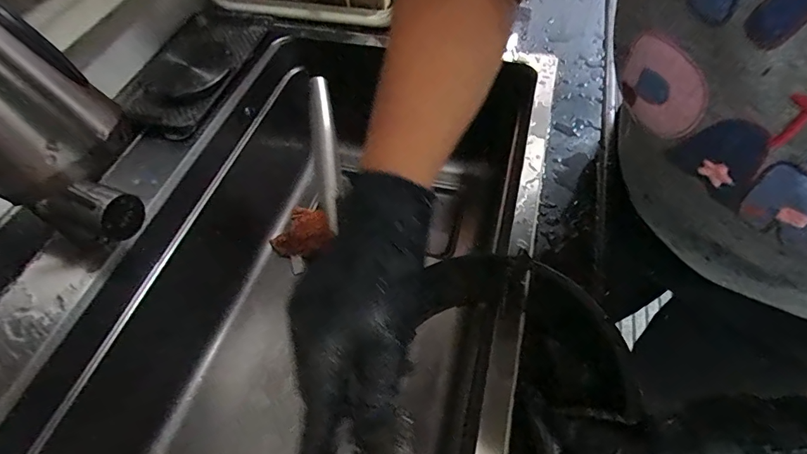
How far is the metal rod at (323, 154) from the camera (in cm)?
34.2
